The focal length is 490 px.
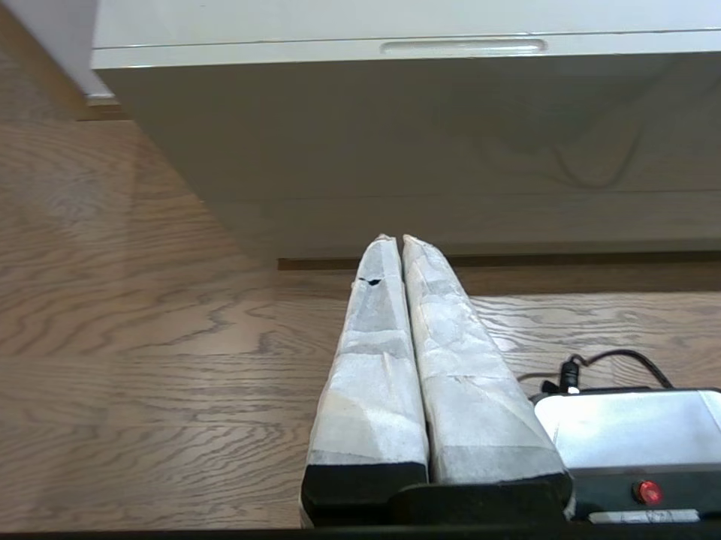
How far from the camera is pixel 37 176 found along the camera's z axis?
1.022 metres

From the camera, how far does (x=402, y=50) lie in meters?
0.372

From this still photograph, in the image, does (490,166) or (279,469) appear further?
(279,469)

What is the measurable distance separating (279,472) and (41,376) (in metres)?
0.491

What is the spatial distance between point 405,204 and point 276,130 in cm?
22.9

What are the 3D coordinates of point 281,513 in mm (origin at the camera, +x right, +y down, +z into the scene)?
(-142, 429, 845)

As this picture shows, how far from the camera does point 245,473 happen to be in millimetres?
863

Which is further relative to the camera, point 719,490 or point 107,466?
point 107,466

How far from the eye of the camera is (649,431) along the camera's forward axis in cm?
62.8

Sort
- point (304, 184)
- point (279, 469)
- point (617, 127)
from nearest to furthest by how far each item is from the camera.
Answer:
1. point (617, 127)
2. point (304, 184)
3. point (279, 469)

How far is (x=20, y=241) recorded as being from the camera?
0.984 metres

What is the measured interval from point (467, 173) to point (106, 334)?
757mm

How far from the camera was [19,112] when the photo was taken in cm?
106.6

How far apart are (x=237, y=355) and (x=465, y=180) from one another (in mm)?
566

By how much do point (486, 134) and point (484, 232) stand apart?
289mm

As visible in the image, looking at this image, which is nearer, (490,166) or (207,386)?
(490,166)

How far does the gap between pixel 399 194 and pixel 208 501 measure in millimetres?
645

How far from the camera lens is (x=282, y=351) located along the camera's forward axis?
921 mm

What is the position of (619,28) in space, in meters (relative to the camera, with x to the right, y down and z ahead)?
(0.196, -0.184, 0.372)

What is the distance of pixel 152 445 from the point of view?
2.877 feet

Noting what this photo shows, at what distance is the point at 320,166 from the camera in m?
0.534

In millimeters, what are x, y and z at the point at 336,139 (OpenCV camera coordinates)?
(-25, -128, 478)

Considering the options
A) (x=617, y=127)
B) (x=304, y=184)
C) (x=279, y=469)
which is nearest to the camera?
(x=617, y=127)
